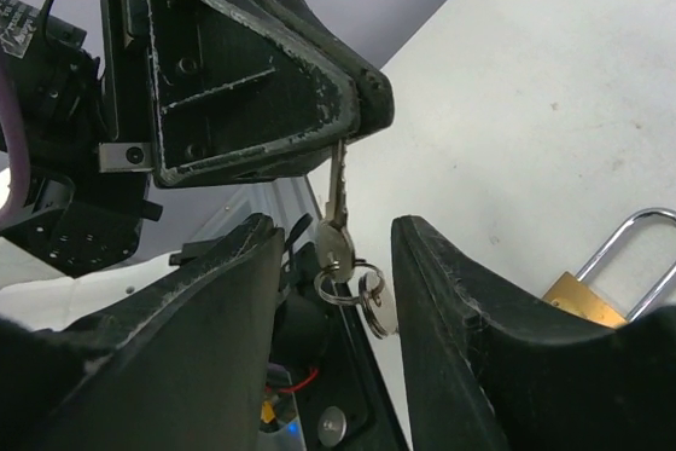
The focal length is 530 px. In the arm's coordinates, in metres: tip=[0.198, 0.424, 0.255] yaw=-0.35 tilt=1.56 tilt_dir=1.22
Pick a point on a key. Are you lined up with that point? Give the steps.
Key: pixel (336, 252)
Spot straight below the gripper: (334, 224)
Offset right in the picture ≈ 0.000 m
Offset up in the picture ≈ -0.008 m
Picture right, in the arm's axes = (cos(yaw), sin(yaw)) = (cos(-0.35), sin(-0.35)) = (0.939, -0.343)
Picture up, in the arm's axes = (-sin(yaw), cos(yaw)) = (0.343, 0.939)
Move = offset right × picture right + offset up × picture up = 0.000 × (0.939, -0.343) + (-0.008) × (0.343, 0.939) = (-0.003, -0.008) m
Target = tip + move = (0.198, 0.424) + (-0.003, -0.008) = (0.195, 0.416) m
Length of the move = √((-0.003)² + (-0.008)²) = 0.009 m
Lined up (within 0.02 m)? 0.009 < 0.02, so yes
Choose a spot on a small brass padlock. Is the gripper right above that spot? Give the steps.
Small brass padlock: pixel (571, 296)
Spot straight below the gripper: (334, 224)
Offset right in the picture ≈ -0.016 m (measured in the arm's xy plane; from this camera angle, the point appears right of the landing spot)
Offset up in the picture ≈ 0.063 m (measured in the arm's xy plane; from this camera angle, the point appears below the landing spot)
Picture right, in the arm's axes = (cos(yaw), sin(yaw)) = (cos(-0.35), sin(-0.35)) = (0.939, -0.343)
Picture up, in the arm's axes = (-sin(yaw), cos(yaw)) = (0.343, 0.939)
Move = offset right × picture right + offset up × picture up = -0.016 × (0.939, -0.343) + 0.063 × (0.343, 0.939) = (0.007, 0.065) m
Target = tip + move = (0.198, 0.424) + (0.007, 0.065) = (0.205, 0.489) m
Length of the move = √(0.007² + 0.065²) = 0.065 m
Lined up (within 0.02 m)? 0.065 ≥ 0.02, so no
